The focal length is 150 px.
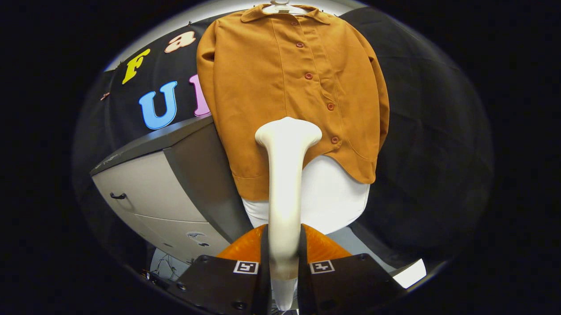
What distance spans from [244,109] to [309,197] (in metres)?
0.28

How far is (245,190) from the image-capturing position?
312mm

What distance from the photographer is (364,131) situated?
0.975ft

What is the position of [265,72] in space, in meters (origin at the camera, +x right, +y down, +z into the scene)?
(-0.031, -0.194, 0.244)

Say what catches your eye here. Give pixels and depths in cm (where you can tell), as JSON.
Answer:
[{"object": "brown-orange button-up shirt", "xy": [282, 87], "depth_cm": 25.9}, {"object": "pale hanger", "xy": [282, 6]}, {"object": "cream garment steamer", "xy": [286, 176], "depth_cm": 14.2}, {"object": "white board", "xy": [335, 198], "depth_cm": 36.4}, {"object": "grey cabinet", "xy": [157, 189]}]

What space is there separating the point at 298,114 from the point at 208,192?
0.767 feet

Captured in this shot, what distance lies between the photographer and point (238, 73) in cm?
23.5

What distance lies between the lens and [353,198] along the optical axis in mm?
380

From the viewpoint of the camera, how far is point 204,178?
206 mm

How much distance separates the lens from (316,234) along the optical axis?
4.34 inches

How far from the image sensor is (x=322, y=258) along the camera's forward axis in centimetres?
7.2

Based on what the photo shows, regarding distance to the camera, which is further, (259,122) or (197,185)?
(259,122)

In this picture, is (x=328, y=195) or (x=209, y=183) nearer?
(x=209, y=183)

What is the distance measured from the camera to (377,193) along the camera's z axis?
748 millimetres

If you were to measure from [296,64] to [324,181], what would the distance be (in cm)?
31.2

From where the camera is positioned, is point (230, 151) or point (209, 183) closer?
point (209, 183)

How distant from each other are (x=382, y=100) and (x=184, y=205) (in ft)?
1.70

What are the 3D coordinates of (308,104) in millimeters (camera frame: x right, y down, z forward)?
(54, -124, 270)
